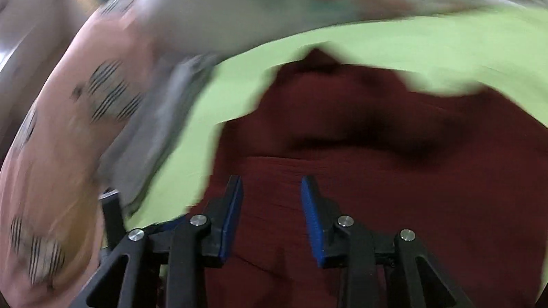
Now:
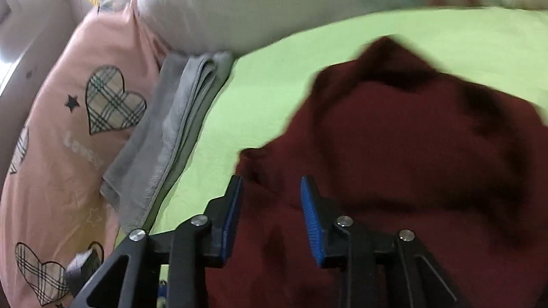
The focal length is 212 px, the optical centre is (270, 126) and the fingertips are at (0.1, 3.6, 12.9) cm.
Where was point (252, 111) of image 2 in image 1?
[230, 98]
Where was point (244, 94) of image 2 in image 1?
[225, 87]
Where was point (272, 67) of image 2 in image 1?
[248, 66]
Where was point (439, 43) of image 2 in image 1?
[361, 46]
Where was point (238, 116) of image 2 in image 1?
[220, 102]
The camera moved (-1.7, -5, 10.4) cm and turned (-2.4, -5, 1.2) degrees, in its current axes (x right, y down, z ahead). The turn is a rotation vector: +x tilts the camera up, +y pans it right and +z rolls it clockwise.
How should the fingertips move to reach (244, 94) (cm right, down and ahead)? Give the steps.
In image 1: (225, 87)
Lens distortion: too large to triangulate
Depth by eye: about 35.3 cm
Right of the camera: about -4.4 cm
Down from the camera: about -5.5 cm
Offset = (right, down, depth) - fingertips = (-4.4, -5.5, 35.3) - (0.1, 3.6, 12.9) = (-4.5, -9.1, 22.4) cm
Would closing now pinch that exact spot? no
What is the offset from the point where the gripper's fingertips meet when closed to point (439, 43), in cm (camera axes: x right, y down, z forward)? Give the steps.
In image 1: (361, 46)
Lens distortion: too large to triangulate
Depth by eye: about 15.4 cm
Right of the camera: about 17.6 cm
Down from the camera: about -8.7 cm
Offset = (right, down, depth) - fingertips = (17.6, -8.7, 15.4) - (0.1, 3.6, 12.9) = (17.5, -12.3, 2.5) cm
Would closing now pinch that exact spot? no
